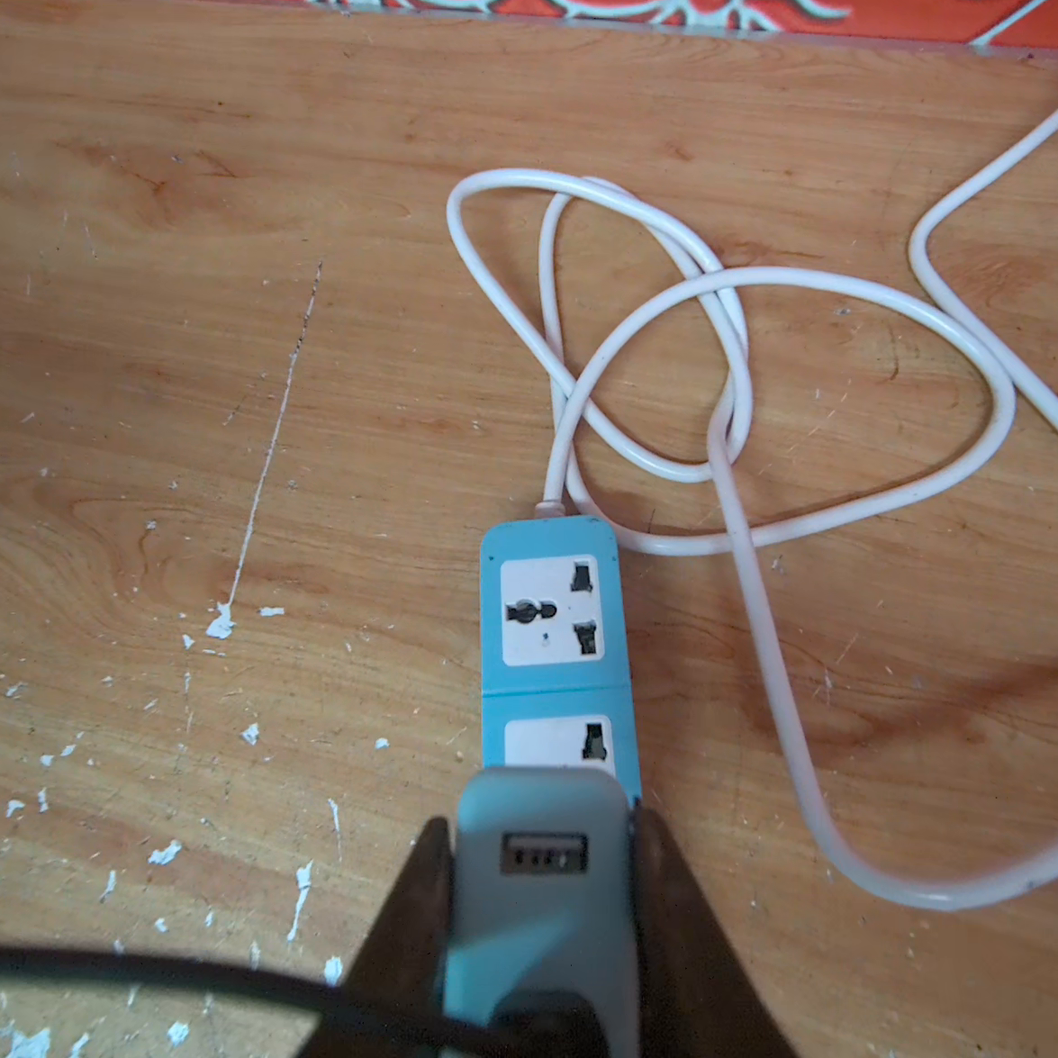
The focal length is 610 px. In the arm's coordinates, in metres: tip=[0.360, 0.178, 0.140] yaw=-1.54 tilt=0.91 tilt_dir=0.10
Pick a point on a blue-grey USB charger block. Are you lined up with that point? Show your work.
Blue-grey USB charger block: at (546, 876)
Where the gripper would land, going straight down: (549, 849)
Offset right in the picture ≈ 0.001 m
Offset up in the picture ≈ -0.003 m
Picture right, in the arm's axes = (cos(yaw), sin(yaw)) = (cos(-1.54), sin(-1.54)) = (0.031, -1.000)
Picture up, in the arm's axes = (-sin(yaw), cos(yaw)) = (1.000, 0.031)
Move = offset right * picture right + offset up * picture up = 0.001 * (0.031, -1.000) + (-0.003) * (1.000, 0.031) = (-0.003, -0.001) m
Target = tip + move = (0.360, 0.178) + (-0.003, -0.001) = (0.357, 0.177) m
Length of the move = sqrt((-0.003)^2 + (-0.001)^2) = 0.003 m
Lined up (within 0.02 m)? 0.003 < 0.02, so yes
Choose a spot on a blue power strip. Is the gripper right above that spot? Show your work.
Blue power strip: at (555, 615)
Where the gripper would land, going straight down: (549, 849)
Offset right in the picture ≈ -0.005 m
Offset up in the picture ≈ 0.060 m
Picture right, in the arm's axes = (cos(yaw), sin(yaw)) = (cos(-1.54), sin(-1.54)) = (0.031, -1.000)
Picture up, in the arm's axes = (-sin(yaw), cos(yaw)) = (1.000, 0.031)
Move = offset right * picture right + offset up * picture up = -0.005 * (0.031, -1.000) + 0.060 * (1.000, 0.031) = (0.060, 0.007) m
Target = tip + move = (0.360, 0.178) + (0.060, 0.007) = (0.420, 0.185) m
Length of the move = sqrt(0.060^2 + 0.007^2) = 0.060 m
Lined up (within 0.02 m)? 0.060 >= 0.02, so no
